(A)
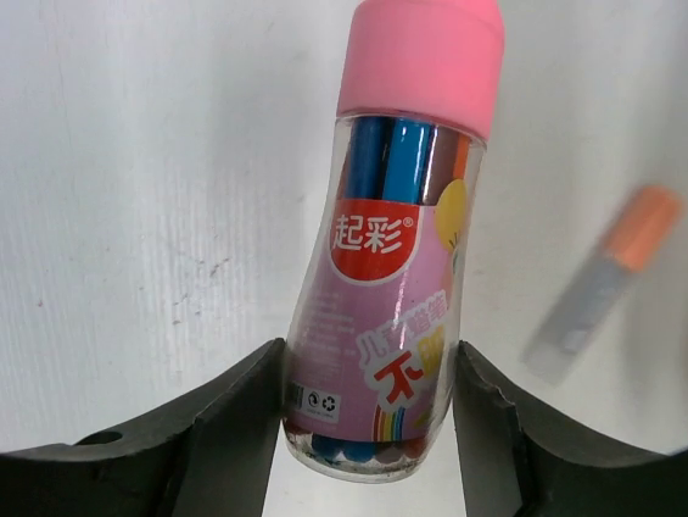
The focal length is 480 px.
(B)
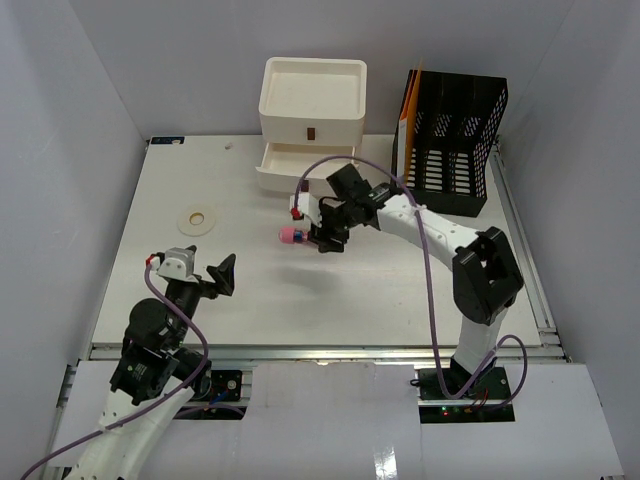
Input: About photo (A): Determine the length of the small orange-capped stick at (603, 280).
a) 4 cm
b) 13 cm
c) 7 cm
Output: b) 13 cm
